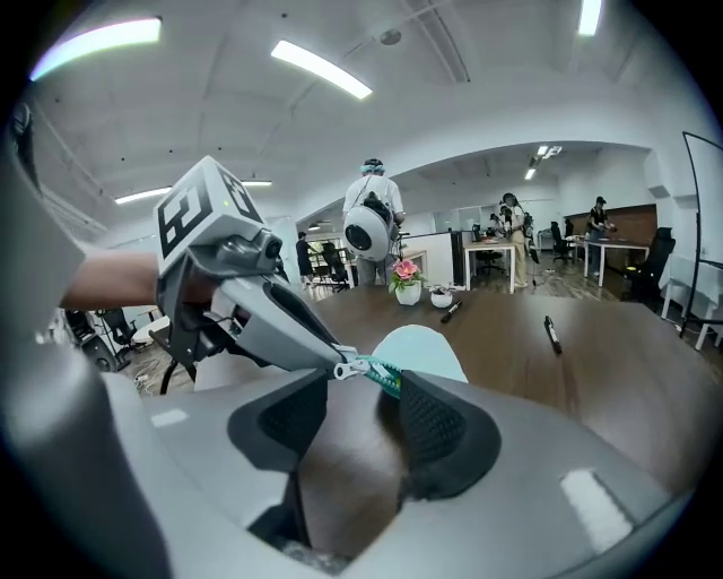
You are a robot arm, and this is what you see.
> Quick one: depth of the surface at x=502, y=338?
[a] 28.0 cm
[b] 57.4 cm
[a] 28.0 cm
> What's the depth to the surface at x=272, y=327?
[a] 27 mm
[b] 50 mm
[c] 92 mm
[c] 92 mm
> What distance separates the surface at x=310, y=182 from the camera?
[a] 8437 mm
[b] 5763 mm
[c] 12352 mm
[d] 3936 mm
[d] 3936 mm
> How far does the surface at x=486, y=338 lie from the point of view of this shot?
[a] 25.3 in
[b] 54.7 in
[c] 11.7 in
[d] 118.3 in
[c] 11.7 in
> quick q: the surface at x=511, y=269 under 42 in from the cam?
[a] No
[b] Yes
[a] No
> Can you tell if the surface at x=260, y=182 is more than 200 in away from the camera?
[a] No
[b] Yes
[a] No
